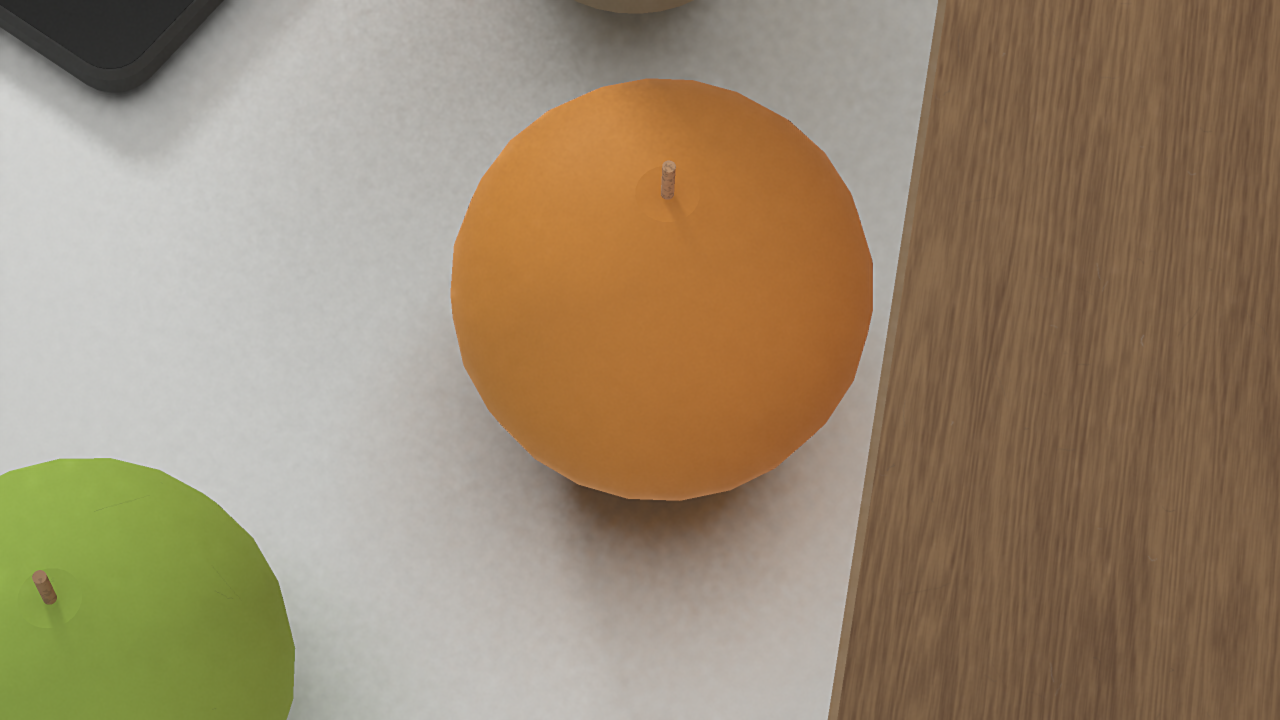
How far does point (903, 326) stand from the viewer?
57.39 inches

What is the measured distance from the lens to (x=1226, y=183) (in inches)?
59.08

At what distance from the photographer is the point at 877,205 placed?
1.954ft

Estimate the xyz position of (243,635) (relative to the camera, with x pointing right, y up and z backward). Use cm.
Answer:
(-7.1, -5.0, -48.8)

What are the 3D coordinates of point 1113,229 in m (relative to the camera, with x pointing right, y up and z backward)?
(0.260, 0.072, -1.486)

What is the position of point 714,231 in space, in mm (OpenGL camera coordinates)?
(14, 24, -505)

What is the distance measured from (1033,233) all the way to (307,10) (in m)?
0.917

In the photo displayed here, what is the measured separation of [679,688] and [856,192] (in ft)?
0.400

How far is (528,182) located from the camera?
20.30 inches

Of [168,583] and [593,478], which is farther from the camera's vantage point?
[593,478]

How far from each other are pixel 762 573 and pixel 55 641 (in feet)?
0.502

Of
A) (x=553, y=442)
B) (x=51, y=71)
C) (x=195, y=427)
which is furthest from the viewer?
(x=51, y=71)

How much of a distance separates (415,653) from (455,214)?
0.102 meters

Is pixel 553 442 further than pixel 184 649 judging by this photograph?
Yes

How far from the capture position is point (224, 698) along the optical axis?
483 mm

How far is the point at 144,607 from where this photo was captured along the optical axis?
47.7 cm

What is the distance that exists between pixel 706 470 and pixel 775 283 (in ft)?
0.133

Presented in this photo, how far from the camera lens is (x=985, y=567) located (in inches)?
55.02

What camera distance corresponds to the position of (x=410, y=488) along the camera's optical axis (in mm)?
564

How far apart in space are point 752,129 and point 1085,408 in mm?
946

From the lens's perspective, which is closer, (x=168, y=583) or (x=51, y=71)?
(x=168, y=583)

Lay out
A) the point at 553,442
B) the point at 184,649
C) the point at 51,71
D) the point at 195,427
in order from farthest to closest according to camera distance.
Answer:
the point at 51,71 > the point at 195,427 > the point at 553,442 > the point at 184,649

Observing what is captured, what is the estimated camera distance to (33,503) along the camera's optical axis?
487 millimetres
